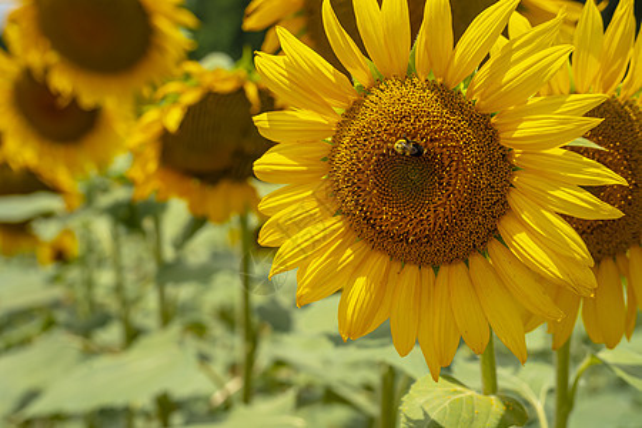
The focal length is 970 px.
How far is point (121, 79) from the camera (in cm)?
125.3
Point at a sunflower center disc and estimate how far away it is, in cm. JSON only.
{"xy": [425, 181], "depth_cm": 55.9}
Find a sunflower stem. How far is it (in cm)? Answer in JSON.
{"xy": [247, 310], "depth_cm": 93.4}
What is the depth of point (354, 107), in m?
0.564
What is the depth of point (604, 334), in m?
0.580
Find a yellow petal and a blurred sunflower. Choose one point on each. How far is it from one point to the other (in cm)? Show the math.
Yellow petal: at (564, 197), depth ≈ 53.0 cm
Blurred sunflower: at (201, 141), depth ≈ 83.3 cm
Offset in the image plane ≈ 24.1 cm
Depth offset = 83.3 − 53.0 = 30.3 cm
Straight-line distance = √(offset in the image plane² + depth offset²) = √(24.1² + 30.3²) = 38.7 cm
